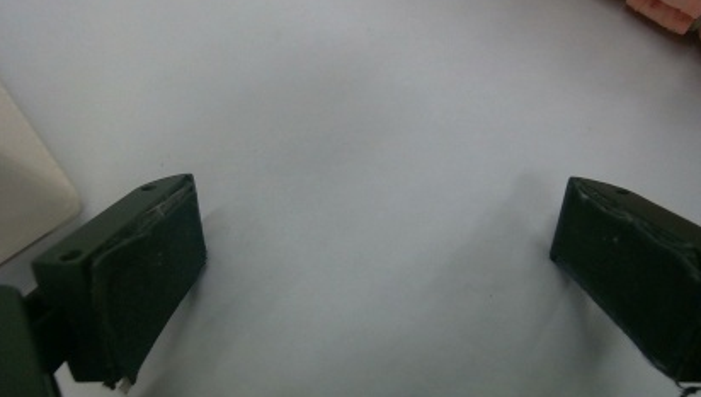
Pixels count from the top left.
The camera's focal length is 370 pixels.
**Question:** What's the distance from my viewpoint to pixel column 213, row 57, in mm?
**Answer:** Pixel column 213, row 57 sits about 122 millimeters away.

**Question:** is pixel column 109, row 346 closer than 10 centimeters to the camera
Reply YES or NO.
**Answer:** YES

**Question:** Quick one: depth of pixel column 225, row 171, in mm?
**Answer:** It's roughly 95 millimeters from the lens.

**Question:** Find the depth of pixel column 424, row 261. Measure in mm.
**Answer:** Maybe 103 millimeters.

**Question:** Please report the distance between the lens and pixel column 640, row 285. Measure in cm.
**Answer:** Depth: 6.7 centimeters.

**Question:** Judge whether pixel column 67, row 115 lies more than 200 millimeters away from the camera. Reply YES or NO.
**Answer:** NO

